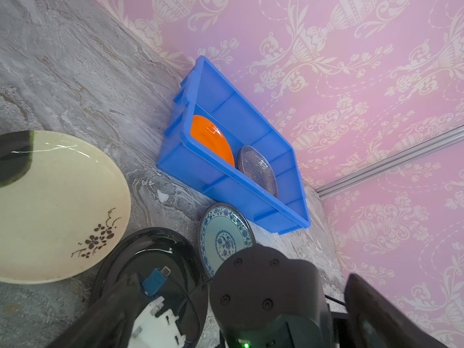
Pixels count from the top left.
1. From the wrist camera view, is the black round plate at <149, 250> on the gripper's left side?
yes
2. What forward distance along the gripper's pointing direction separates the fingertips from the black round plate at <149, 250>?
about 14.0 centimeters
